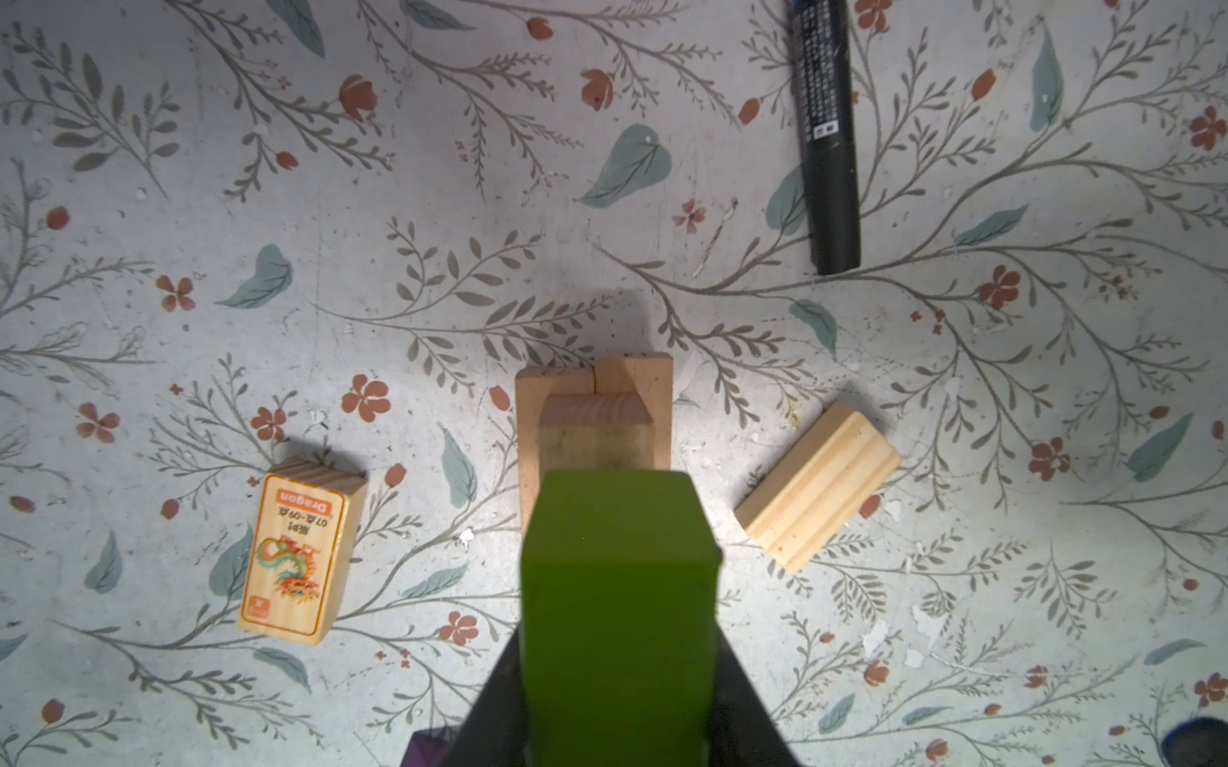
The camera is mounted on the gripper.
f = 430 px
- From the camera's viewpoint, would 'go right of the grooved block seen at (817,484)' be a good hint for finding the wood block tower?
- No.
- If a robot told to pick up whichever of the grooved block seen at (817,484) or the wood block tower is on the left grabbed the wrong one, which did it grab?
- The grooved block.
